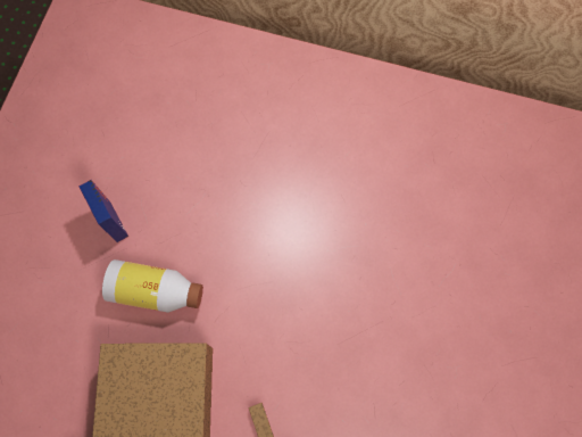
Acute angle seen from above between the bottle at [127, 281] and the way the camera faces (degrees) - 81 deg
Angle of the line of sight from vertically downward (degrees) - 17 deg
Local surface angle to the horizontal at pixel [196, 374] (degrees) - 0 deg
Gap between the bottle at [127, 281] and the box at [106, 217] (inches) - 1.2 inches
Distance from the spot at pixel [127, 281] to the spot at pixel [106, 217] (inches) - 3.1 inches
